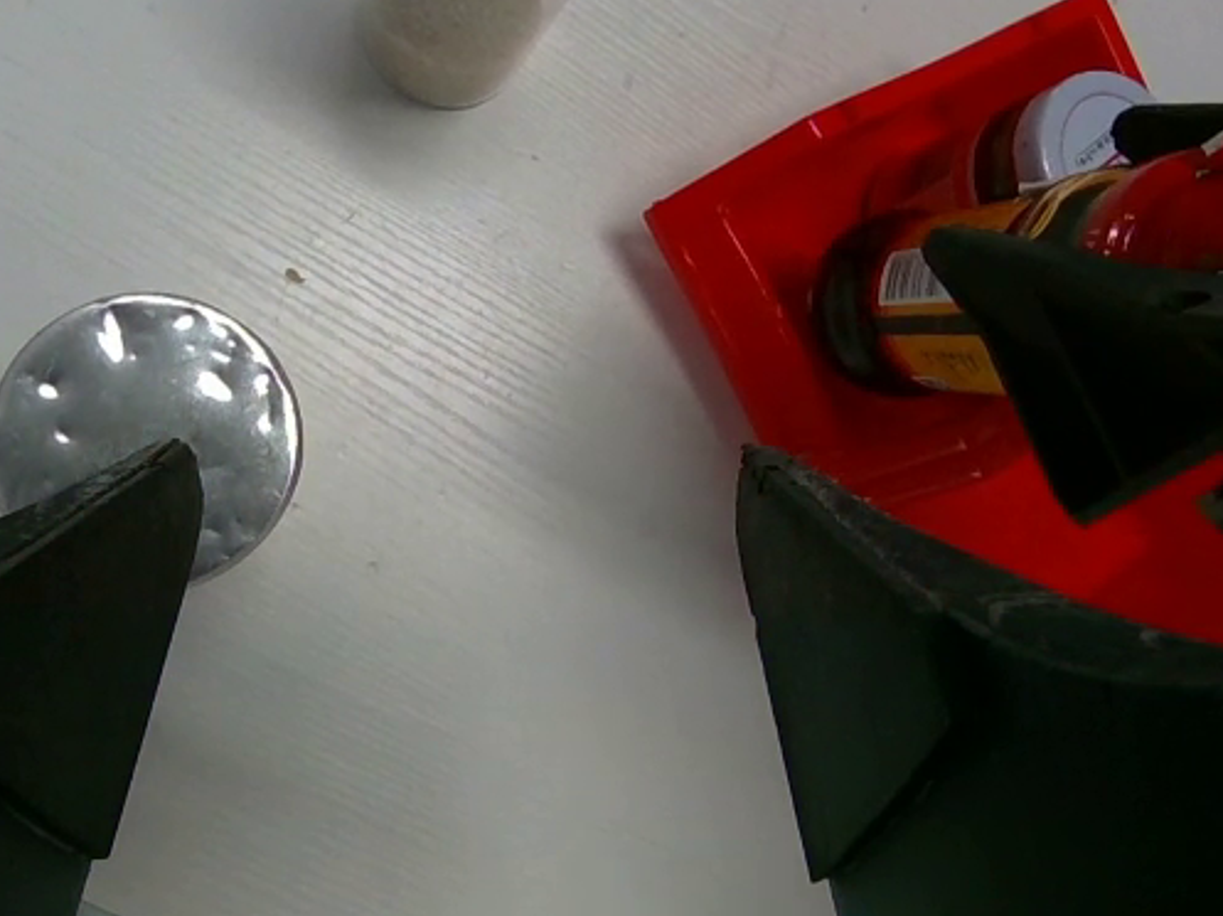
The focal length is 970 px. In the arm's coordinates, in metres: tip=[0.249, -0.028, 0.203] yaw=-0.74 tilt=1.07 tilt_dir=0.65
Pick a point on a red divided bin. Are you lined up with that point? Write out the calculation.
Red divided bin: at (946, 464)
Going straight down, the gripper lands at: (316, 489)
Offset right in the picture ≈ 0.194 m
Offset up in the picture ≈ 0.007 m
Picture right, in the arm's axes = (cos(yaw), sin(yaw)) = (cos(-0.74), sin(-0.74)) = (0.738, -0.674)
Picture up, in the arm's axes = (-sin(yaw), cos(yaw)) = (0.674, 0.738)
Move = offset right × picture right + offset up × picture up = 0.194 × (0.738, -0.674) + 0.007 × (0.674, 0.738) = (0.148, -0.126) m
Goal = tip + move = (0.249, -0.028) + (0.148, -0.126) = (0.397, -0.154) m
Distance to move = √(0.148² + (-0.126)²) = 0.194 m
Lined up (within 0.02 m)? 0.194 ≥ 0.02, so no
